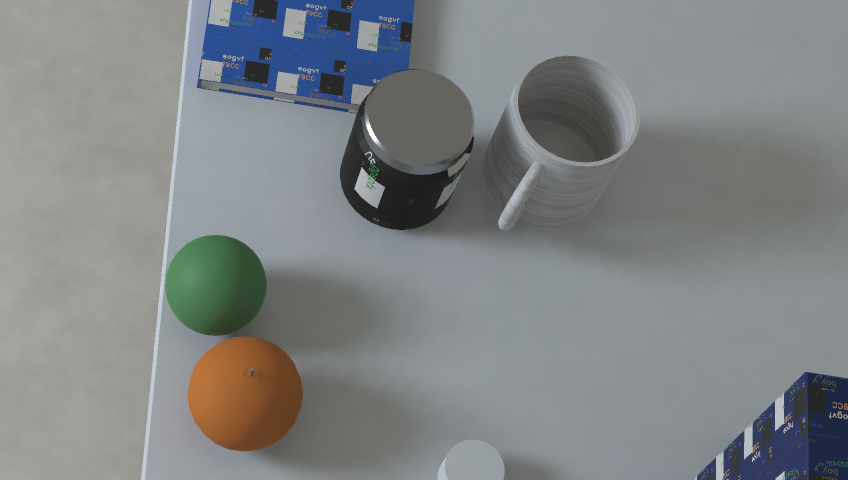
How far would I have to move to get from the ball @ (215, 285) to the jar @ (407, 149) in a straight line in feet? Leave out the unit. 0.5
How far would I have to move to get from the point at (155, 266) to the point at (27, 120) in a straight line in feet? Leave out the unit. 0.8
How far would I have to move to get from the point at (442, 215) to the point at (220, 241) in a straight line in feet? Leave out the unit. 0.6
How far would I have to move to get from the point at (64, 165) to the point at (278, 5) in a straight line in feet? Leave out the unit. 2.6
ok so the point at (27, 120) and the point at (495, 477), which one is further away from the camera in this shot point at (27, 120)
